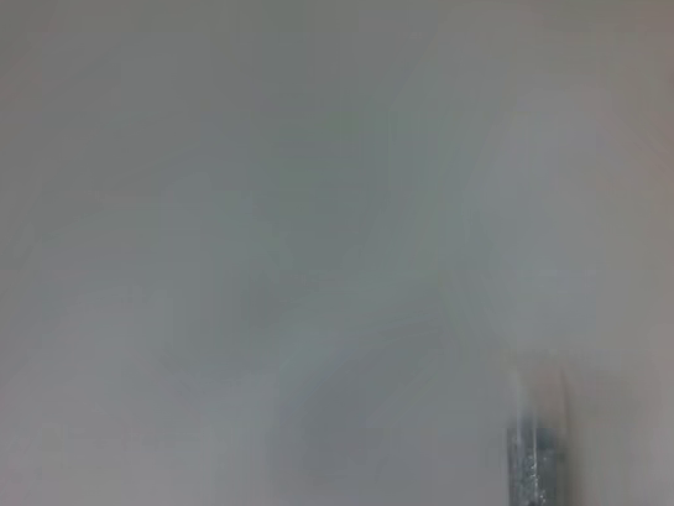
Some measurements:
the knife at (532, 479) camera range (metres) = 0.19
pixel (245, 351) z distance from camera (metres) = 0.20
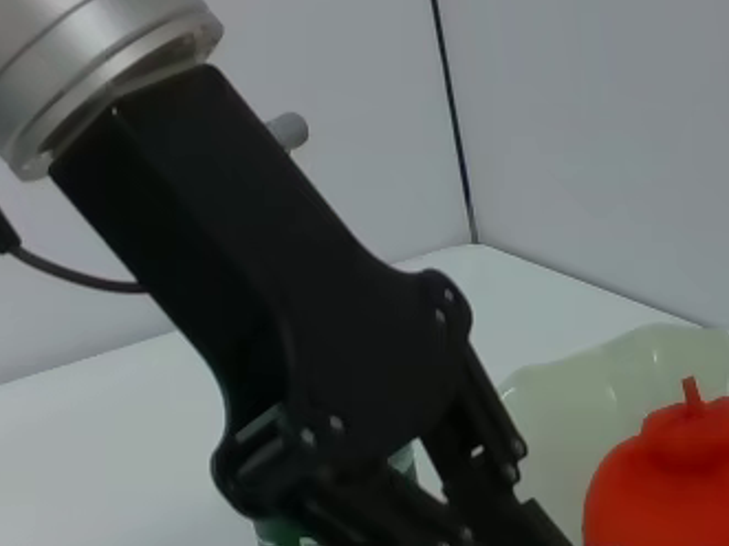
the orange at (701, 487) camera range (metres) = 0.46
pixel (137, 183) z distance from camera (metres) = 0.31
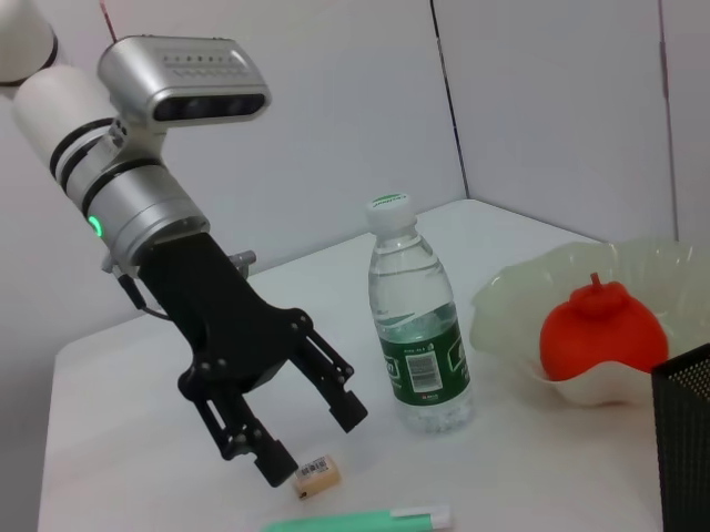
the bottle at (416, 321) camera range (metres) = 0.46
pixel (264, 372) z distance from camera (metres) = 0.38
